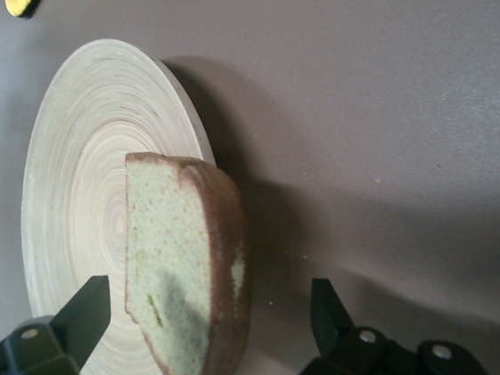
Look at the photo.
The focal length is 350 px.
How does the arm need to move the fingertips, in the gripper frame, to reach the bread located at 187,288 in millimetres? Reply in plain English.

Relative to the gripper's fingertips, the bread located at 187,288 is positioned 13 millimetres to the left, 0 millimetres down and 0 millimetres forward.

